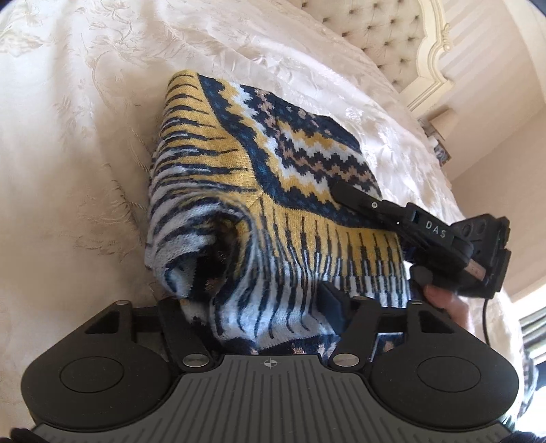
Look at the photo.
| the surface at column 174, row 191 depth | 10.0 cm |
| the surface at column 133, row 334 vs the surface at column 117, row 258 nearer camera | the surface at column 133, row 334 |
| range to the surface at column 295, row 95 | 30.5 cm |
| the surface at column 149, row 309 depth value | 8.6 cm |
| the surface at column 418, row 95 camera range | 129.1 cm |
